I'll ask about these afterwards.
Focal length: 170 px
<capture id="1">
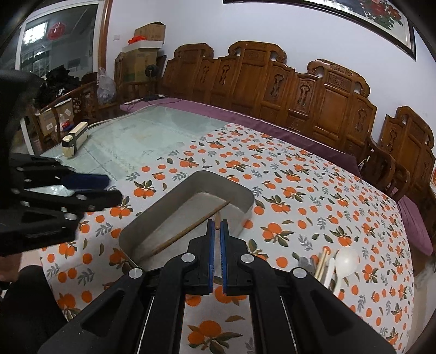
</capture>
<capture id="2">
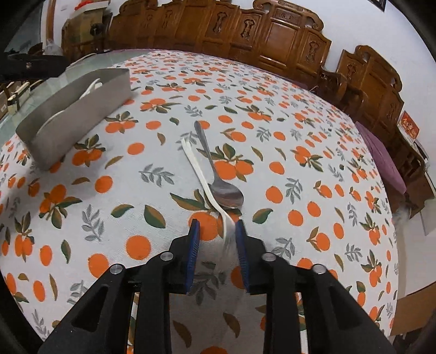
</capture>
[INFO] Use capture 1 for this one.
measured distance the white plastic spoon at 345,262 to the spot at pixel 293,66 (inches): 53.5
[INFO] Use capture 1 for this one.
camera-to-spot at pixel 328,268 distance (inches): 8.0
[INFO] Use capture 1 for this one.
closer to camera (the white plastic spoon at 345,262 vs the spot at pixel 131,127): white plastic spoon at 345,262
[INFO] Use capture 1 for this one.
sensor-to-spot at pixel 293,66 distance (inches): 38.5
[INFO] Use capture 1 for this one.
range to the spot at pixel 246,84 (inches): 47.3
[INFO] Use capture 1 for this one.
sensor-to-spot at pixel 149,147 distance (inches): 19.2
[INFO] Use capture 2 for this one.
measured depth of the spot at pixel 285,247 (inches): 5.4
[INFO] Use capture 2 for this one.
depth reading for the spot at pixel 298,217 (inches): 6.3
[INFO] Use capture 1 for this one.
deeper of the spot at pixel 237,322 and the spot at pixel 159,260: spot at pixel 159,260
